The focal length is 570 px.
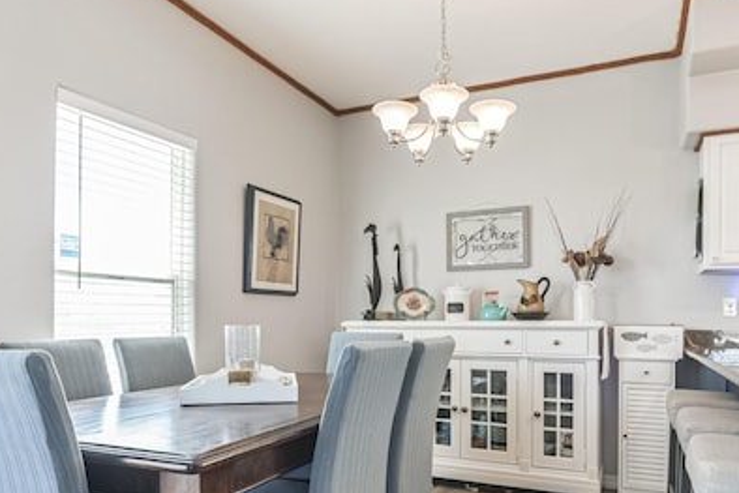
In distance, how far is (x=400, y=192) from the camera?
4540 mm

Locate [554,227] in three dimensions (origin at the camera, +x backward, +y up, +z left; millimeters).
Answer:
(-3978, 119, -1276)

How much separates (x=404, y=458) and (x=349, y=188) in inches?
117

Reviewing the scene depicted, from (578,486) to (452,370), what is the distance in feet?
3.25

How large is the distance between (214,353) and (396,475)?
1.62m

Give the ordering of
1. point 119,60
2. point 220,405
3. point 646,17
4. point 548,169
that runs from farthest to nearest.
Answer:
point 548,169
point 646,17
point 119,60
point 220,405

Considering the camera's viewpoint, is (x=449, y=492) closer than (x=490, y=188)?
Yes

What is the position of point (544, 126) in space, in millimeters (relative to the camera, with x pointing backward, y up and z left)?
(-4090, 826, -1225)

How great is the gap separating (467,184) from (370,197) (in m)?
0.81

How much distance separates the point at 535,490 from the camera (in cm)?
334

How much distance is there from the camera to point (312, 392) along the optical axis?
2196 mm

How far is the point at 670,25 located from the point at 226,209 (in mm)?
2793

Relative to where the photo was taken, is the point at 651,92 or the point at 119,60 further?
the point at 651,92

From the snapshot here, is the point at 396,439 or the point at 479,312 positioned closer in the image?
the point at 396,439

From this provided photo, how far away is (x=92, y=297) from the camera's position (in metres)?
2.62

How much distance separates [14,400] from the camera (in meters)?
1.11

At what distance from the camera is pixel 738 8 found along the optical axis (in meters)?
2.99

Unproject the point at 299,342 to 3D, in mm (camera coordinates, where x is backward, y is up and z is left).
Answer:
(-4135, -711, 519)

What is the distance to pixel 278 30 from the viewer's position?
348 cm

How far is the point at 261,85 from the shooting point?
388 cm

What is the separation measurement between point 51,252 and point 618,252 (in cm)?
328

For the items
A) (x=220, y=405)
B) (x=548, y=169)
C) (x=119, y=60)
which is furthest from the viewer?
(x=548, y=169)

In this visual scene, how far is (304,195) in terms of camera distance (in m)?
4.27
